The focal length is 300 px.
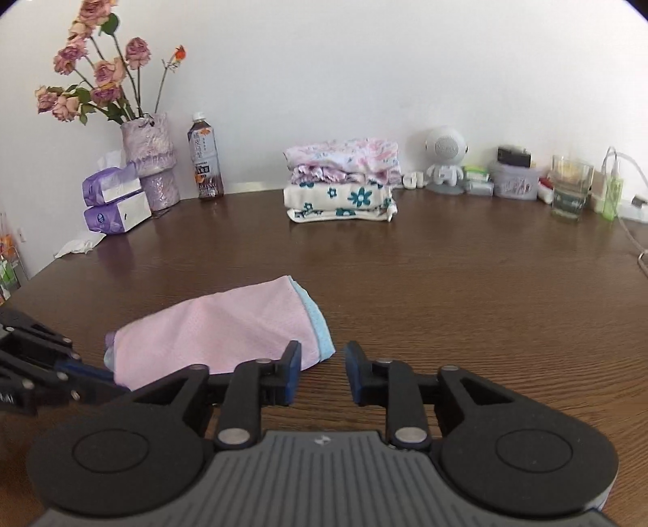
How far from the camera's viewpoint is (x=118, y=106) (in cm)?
51.2

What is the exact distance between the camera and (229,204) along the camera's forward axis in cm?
61.1

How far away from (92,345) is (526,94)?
0.857 metres

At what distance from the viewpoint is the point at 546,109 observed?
0.462 meters

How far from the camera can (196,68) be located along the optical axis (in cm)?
56.1

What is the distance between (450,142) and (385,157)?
0.620 ft

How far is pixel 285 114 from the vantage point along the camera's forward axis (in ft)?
1.972

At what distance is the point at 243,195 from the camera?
66.2cm

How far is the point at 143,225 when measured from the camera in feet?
1.890

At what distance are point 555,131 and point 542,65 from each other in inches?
6.35

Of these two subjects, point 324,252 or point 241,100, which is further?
point 241,100

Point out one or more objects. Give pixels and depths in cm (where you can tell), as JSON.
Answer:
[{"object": "brown table", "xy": [446, 284], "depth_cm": 28.5}, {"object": "glass", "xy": [569, 195]}, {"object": "bottle", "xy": [205, 162], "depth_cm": 62.0}]

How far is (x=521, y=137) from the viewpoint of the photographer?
51.7 cm

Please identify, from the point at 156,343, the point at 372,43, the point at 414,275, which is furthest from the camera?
the point at 372,43

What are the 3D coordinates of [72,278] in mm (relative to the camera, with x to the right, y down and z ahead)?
(-432, 7, 387)

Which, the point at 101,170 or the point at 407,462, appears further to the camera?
the point at 101,170

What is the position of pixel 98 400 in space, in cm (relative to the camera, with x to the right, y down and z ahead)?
(-18.1, 10.1, 17.8)

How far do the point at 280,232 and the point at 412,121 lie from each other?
1.254 feet
